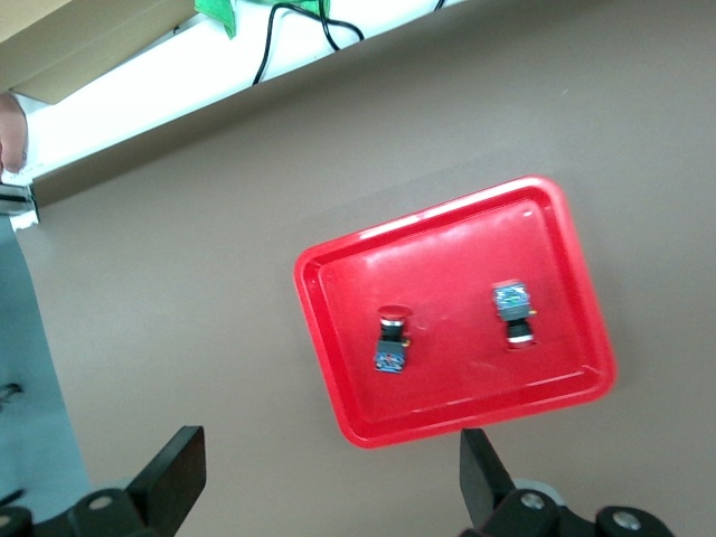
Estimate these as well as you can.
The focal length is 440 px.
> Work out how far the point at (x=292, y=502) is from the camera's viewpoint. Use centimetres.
59.8 centimetres
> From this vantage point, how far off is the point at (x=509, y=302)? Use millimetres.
494 millimetres
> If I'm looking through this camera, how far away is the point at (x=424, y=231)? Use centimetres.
53.7 centimetres
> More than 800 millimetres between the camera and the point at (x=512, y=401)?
nope
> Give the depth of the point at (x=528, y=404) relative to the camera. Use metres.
0.498 metres
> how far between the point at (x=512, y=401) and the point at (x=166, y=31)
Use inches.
25.9 inches
